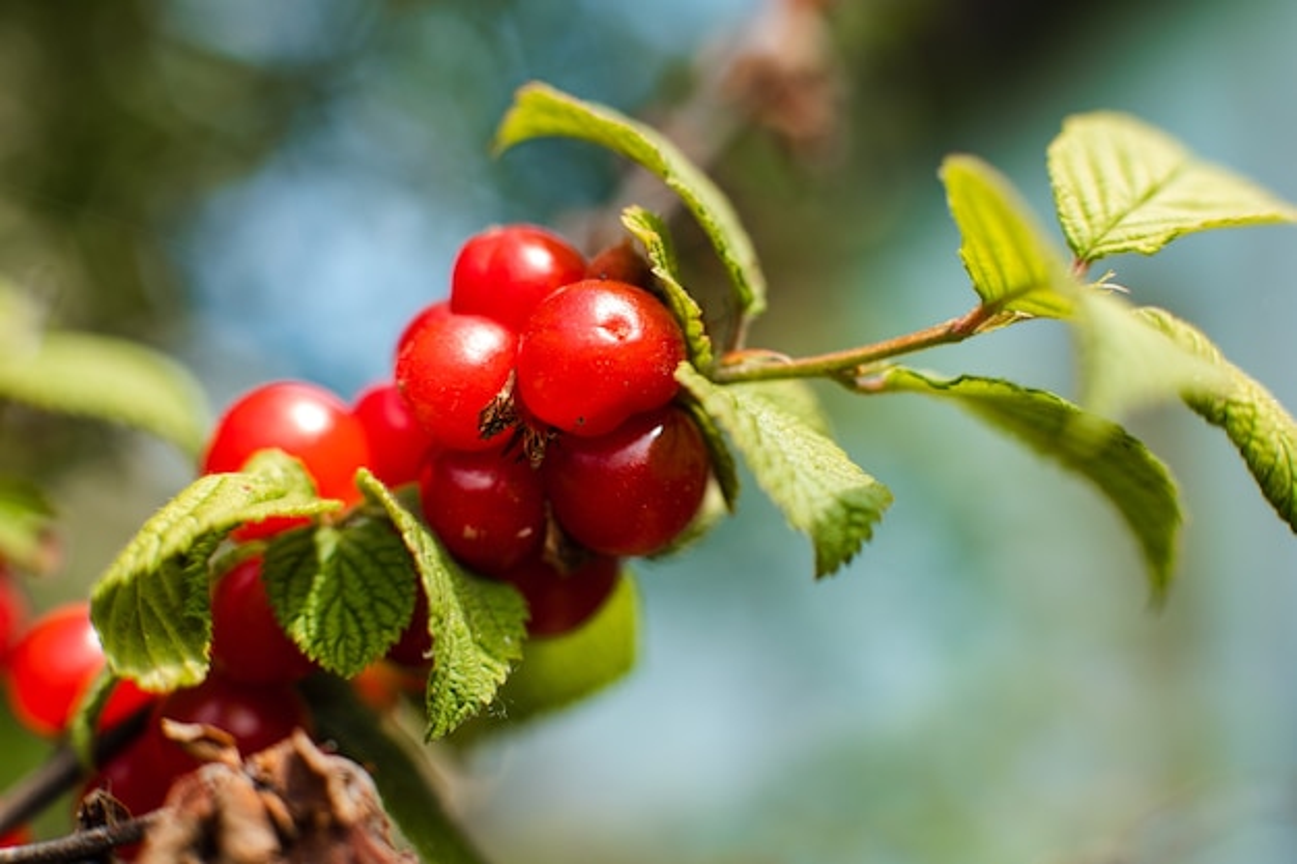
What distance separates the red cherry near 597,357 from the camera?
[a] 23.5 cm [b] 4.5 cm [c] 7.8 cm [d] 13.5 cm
[d]
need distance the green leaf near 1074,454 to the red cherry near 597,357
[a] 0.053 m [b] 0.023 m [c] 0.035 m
[c]
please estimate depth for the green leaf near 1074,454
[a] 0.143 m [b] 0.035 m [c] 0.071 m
[a]
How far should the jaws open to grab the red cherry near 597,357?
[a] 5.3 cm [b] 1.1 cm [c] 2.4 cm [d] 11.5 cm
[b]
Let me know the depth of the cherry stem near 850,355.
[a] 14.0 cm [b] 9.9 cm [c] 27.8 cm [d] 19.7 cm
[a]
